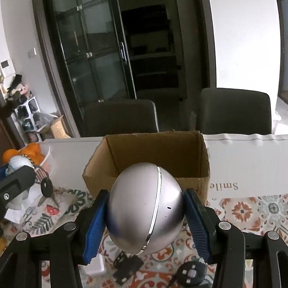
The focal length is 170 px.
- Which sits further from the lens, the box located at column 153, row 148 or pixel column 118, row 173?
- Pixel column 118, row 173
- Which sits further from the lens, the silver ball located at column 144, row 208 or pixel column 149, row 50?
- Pixel column 149, row 50
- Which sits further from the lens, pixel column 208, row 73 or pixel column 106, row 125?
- Pixel column 208, row 73
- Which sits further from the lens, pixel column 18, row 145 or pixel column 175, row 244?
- Pixel column 18, row 145
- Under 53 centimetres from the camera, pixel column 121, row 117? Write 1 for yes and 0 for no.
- 0
